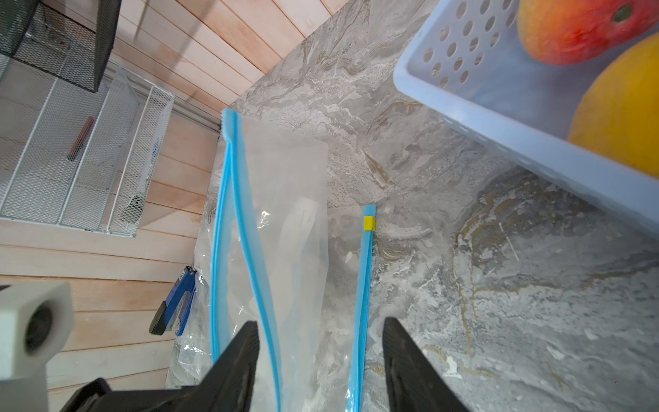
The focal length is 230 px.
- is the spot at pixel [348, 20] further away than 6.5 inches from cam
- Yep.
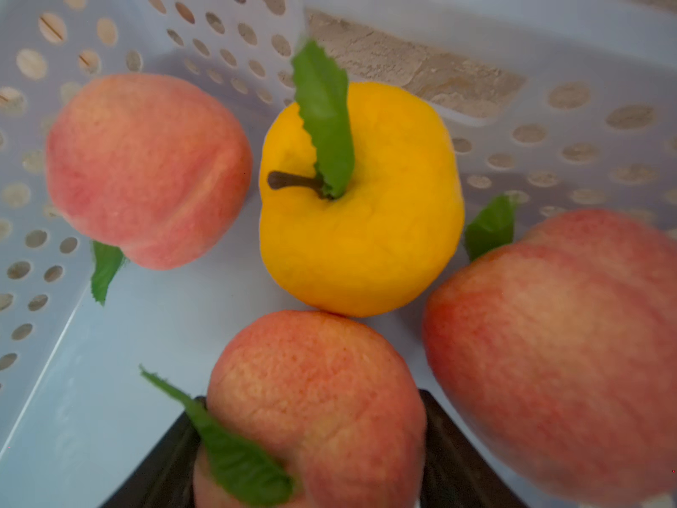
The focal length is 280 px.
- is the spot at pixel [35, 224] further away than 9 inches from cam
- Nope.
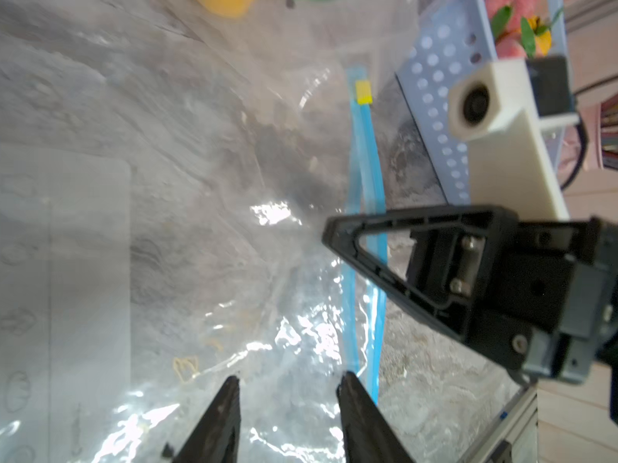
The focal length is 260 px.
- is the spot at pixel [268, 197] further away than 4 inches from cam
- Yep.
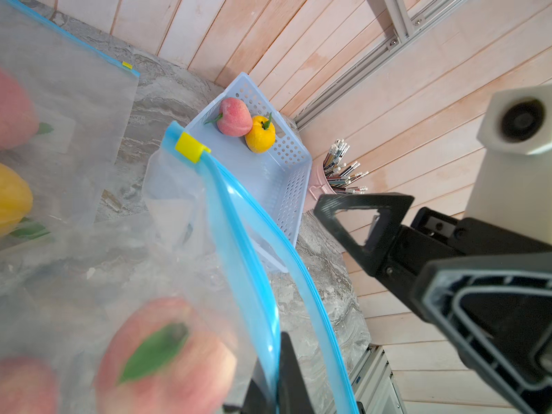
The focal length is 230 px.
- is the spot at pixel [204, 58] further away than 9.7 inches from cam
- Yep.
